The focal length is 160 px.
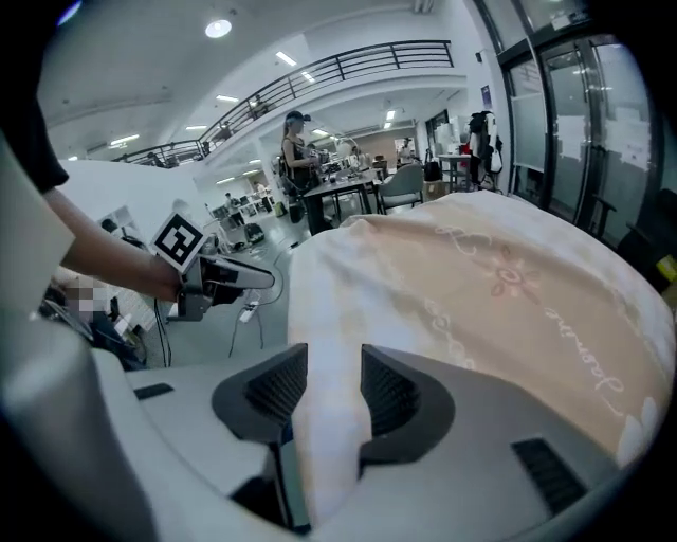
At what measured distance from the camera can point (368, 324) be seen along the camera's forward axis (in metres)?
0.207

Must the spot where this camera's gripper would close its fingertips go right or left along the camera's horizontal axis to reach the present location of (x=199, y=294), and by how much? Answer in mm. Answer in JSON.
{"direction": "left", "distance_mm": 195}

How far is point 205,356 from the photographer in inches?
42.33

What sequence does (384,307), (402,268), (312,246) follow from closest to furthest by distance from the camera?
(384,307) → (402,268) → (312,246)

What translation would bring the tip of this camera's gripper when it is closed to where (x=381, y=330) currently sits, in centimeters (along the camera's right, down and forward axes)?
(6.4, 3.3, 8.8)

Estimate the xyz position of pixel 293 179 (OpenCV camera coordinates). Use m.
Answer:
(-0.499, -0.984, 1.696)

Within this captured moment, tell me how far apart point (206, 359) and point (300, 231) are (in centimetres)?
238.2

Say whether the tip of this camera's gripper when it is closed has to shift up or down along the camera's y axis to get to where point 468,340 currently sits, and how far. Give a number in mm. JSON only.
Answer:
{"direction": "down", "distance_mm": 35}

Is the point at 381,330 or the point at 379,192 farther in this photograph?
the point at 379,192

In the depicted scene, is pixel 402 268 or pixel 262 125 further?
pixel 262 125

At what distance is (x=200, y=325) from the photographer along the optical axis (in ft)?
4.677

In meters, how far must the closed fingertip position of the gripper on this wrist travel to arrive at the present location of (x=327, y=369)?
0.097

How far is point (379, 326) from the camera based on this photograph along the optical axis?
20.0 cm

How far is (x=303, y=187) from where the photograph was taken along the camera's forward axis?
1736 mm

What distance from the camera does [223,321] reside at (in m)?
1.397

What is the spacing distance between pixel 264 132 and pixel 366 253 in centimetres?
532.8

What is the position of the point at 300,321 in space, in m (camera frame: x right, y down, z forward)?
(-0.057, 0.090, 0.244)

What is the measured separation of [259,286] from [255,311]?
1.388 metres

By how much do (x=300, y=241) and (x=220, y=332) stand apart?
1667 millimetres

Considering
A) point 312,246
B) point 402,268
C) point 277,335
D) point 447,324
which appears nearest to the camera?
point 447,324

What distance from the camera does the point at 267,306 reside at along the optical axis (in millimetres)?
1433

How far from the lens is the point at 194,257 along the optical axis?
6.86 inches

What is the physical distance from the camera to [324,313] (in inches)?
9.52

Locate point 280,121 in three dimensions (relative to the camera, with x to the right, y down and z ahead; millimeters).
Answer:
(-1491, -3826, 3299)

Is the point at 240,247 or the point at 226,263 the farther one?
the point at 240,247

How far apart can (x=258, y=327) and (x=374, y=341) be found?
4.417 feet

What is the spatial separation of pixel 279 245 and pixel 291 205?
0.899m
